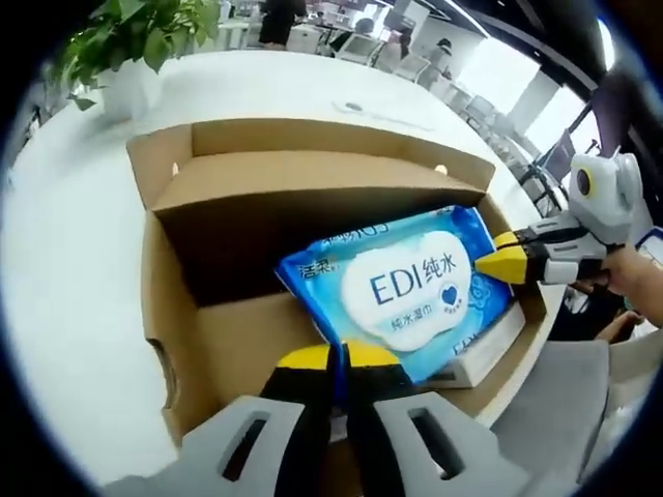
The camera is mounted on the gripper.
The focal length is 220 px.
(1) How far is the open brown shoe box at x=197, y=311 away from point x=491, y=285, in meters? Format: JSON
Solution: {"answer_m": 0.241}
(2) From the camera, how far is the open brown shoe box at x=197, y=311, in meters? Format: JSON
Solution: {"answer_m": 0.129}
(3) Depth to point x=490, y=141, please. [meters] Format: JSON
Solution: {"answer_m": 1.918}
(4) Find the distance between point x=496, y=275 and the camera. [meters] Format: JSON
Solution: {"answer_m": 0.150}
